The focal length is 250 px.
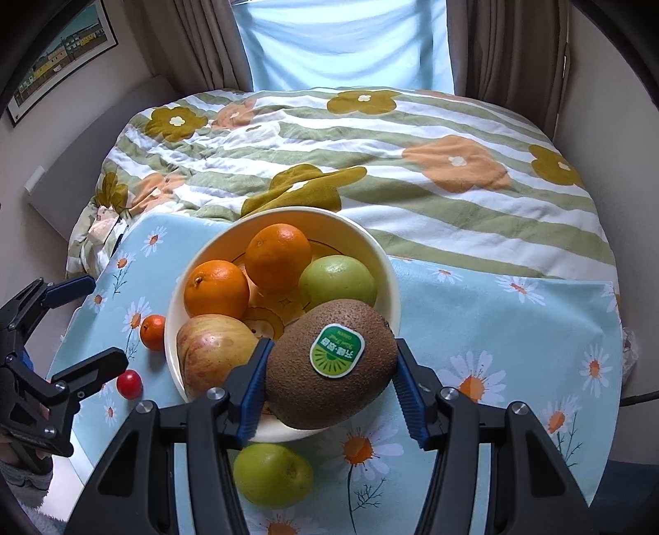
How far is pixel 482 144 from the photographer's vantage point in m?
0.569

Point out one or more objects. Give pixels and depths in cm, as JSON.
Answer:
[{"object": "bowl", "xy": [383, 264], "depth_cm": 18.6}, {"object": "kiwi", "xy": [332, 364], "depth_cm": 9.2}]

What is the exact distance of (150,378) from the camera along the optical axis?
20.6 cm

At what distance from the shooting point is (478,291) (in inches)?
7.85

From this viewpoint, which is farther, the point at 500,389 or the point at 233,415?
the point at 500,389

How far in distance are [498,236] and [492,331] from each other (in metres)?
0.343

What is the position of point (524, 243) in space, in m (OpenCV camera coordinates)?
(0.392, -0.077, 0.398)

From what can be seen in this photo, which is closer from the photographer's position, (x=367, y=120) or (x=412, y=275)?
(x=412, y=275)

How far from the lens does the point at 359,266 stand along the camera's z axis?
171mm

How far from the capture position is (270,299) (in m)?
0.221

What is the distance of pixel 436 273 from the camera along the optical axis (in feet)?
0.715

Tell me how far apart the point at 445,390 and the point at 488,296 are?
0.156 m

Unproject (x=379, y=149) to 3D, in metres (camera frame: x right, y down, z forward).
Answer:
(0.131, -0.354, 0.610)

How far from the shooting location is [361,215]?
0.494 metres

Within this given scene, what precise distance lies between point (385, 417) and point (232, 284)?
0.508ft

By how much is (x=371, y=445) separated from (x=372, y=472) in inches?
0.89

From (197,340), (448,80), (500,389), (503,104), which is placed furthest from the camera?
(448,80)

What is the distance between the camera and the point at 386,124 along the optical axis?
2.182ft
